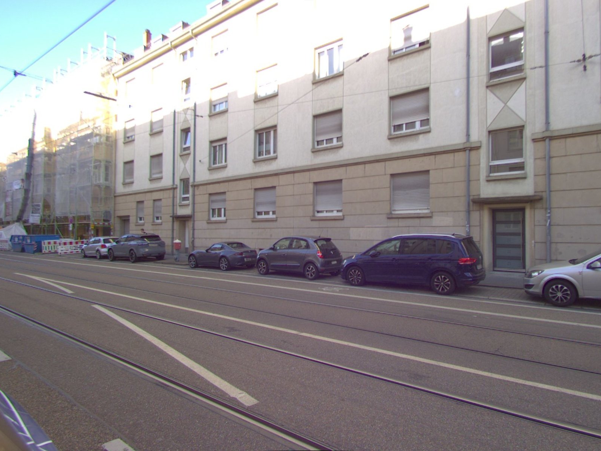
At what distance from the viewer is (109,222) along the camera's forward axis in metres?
31.3

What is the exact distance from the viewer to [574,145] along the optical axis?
37.8 feet

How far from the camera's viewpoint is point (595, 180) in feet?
36.6

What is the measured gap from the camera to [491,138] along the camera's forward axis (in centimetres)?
1329

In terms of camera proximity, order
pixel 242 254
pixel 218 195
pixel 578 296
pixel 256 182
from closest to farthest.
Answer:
pixel 578 296
pixel 242 254
pixel 256 182
pixel 218 195

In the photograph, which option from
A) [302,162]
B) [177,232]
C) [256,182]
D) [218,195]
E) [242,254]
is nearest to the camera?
[242,254]

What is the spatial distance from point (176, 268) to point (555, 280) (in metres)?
15.6

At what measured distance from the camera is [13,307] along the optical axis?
7.69m

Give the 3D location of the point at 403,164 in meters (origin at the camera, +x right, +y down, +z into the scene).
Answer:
(4.23, -2.40, 15.16)

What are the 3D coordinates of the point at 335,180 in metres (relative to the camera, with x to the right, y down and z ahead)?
(1.65, -2.04, 17.41)

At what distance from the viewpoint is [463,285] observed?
9.95m

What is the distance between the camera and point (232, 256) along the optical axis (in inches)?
642

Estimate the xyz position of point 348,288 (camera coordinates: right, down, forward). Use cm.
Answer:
(145, 185, 1123)

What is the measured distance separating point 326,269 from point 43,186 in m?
36.0

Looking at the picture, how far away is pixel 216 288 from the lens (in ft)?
35.0

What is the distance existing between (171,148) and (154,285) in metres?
17.0

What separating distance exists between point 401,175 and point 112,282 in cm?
1134

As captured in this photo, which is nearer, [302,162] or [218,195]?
[302,162]

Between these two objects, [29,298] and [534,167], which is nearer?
[29,298]

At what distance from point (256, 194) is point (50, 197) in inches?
1100

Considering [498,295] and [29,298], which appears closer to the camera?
[29,298]

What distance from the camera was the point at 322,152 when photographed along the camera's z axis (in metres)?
17.9

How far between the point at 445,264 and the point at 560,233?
4.69m
